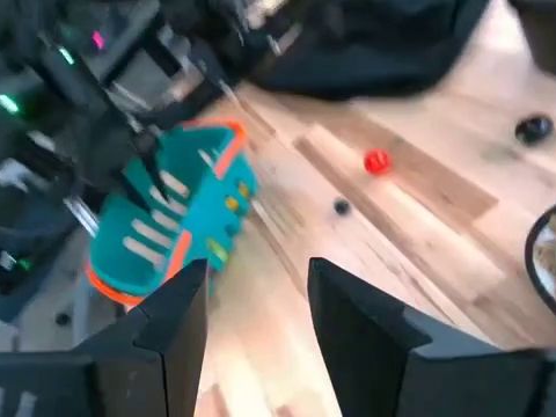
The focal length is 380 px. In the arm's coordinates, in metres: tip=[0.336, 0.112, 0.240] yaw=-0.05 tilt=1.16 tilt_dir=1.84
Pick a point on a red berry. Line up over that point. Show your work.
Red berry: at (375, 156)
Where the gripper would land: (450, 416)
Gap right in the image ≈ 0.016 m, ignoring height (the point only appears left of the landing spot because of the viewpoint)
Gap up in the image ≈ 0.234 m
Image right, in the arm's axes = (cos(yaw), sin(yaw)) = (cos(-0.05), sin(-0.05)) = (0.999, -0.050)
Image up, in the arm's axes = (-sin(yaw), cos(yaw)) = (0.050, 0.999)
Move = gap right · image right + gap up · image up = 0.016 · (0.999, -0.050) + 0.234 · (0.050, 0.999) = (0.028, 0.233) m
New position = tip + move = (0.336, 0.112) + (0.028, 0.233) = (0.364, 0.345) m
Length of the move = √(0.028² + 0.233²) = 0.235 m
Lined up already (within 0.02 m)? 0.235 ≥ 0.02, so no
